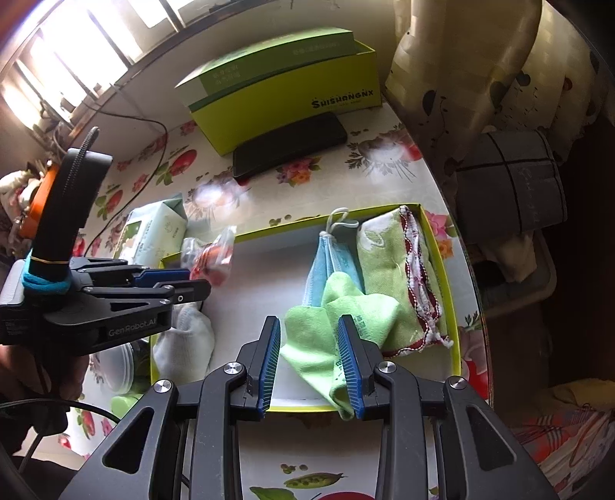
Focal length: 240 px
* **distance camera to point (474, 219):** 0.384 m
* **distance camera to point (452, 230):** 0.193 m
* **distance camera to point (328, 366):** 0.159 m
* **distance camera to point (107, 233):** 0.385 m
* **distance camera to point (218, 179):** 0.320 m
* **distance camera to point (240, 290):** 0.233 m
